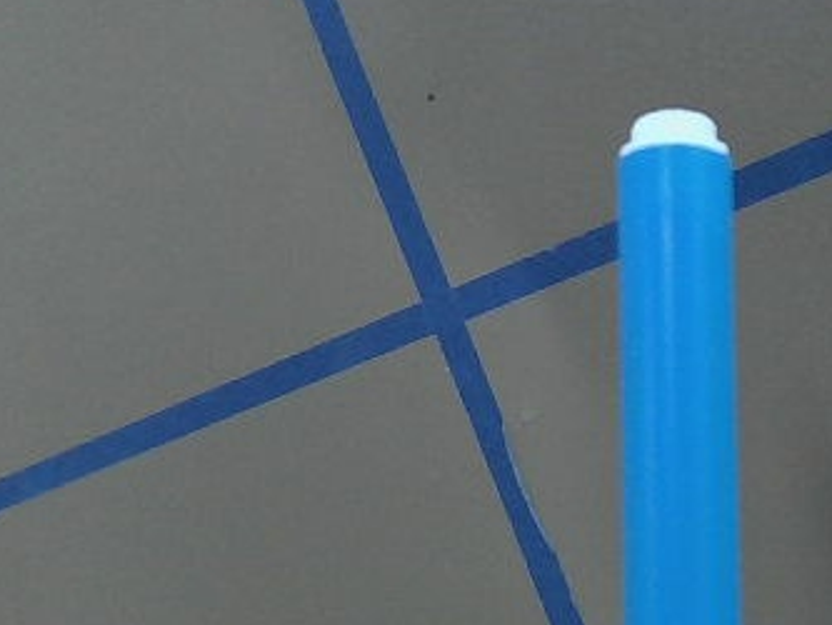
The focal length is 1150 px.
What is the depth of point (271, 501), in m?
0.355
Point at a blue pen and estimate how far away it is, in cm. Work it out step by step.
Pixel: (675, 176)
Edges: (627, 498), (736, 496)
Size in the image = sqrt((736 - 627)^2 + (498 - 496)^2) = 109 px
True size: about 1.4 cm
Depth = focal length * true size / size in the image = 1150 * 1.4 / 109 = 14.8 cm
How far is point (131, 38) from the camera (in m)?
0.350
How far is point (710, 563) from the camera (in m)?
0.143
